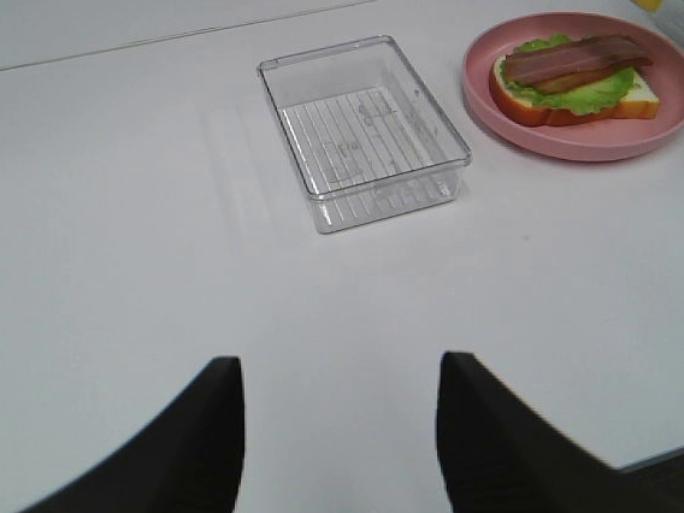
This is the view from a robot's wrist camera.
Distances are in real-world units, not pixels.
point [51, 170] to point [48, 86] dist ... 139 mm.
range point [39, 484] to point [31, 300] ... 144 mm.
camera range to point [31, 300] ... 446 mm.
